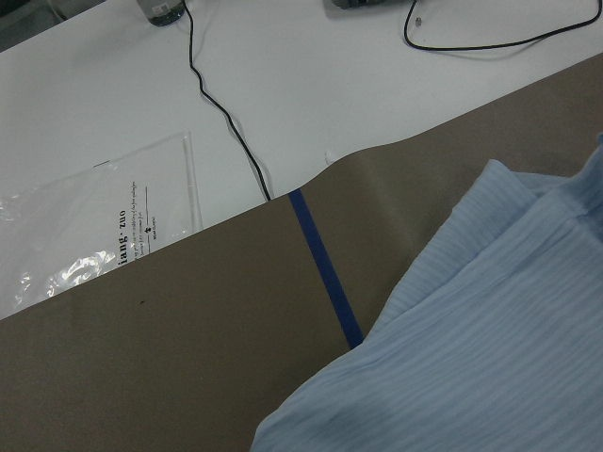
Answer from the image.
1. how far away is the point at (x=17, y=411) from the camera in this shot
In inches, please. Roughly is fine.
12 in
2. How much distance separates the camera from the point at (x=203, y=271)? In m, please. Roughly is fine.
0.32 m
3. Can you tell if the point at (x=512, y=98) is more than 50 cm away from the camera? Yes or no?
no
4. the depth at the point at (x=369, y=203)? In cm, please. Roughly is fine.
31 cm
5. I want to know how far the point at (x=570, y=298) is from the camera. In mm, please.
238 mm
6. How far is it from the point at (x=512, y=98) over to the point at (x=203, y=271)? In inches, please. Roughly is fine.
10 in
